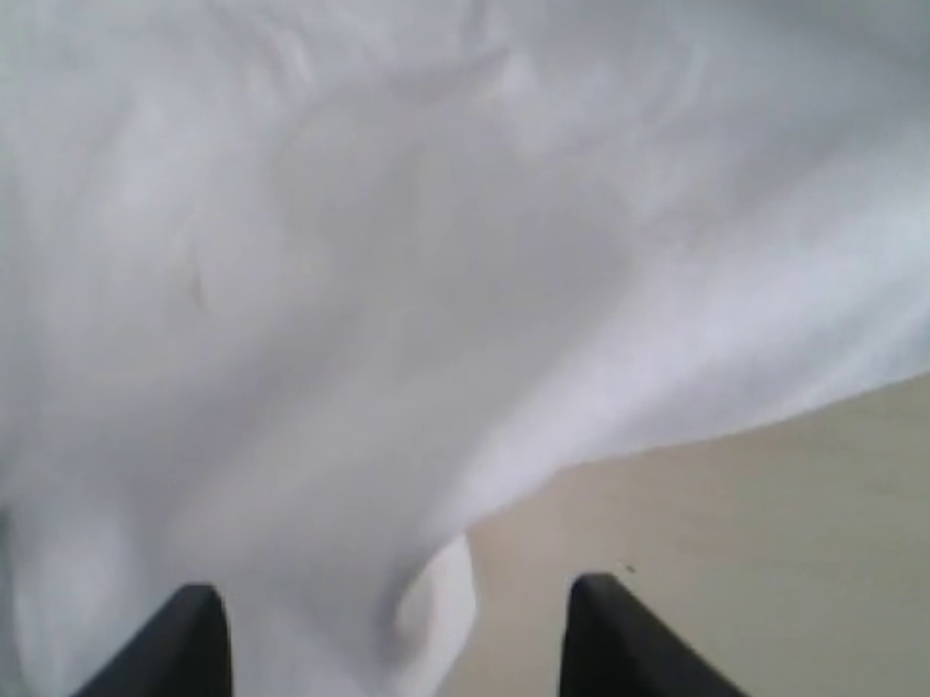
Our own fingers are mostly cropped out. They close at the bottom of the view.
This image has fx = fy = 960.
What direction, left or right, puts the gripper in line with the white cloth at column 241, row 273? Use a full sentence.
Relative to the gripper, the white cloth is on the left.

How far forward until the jaws are level with the white cloth? Report lengths in meters. Use a full sentence.
Along the tool axis, the white cloth sits beyond the tool tip by 0.086 metres.

Is it an upward or downward move in the gripper's image to point at the white cloth? Use a full sentence.
In image space, the end effector points at the white cloth after moving up.

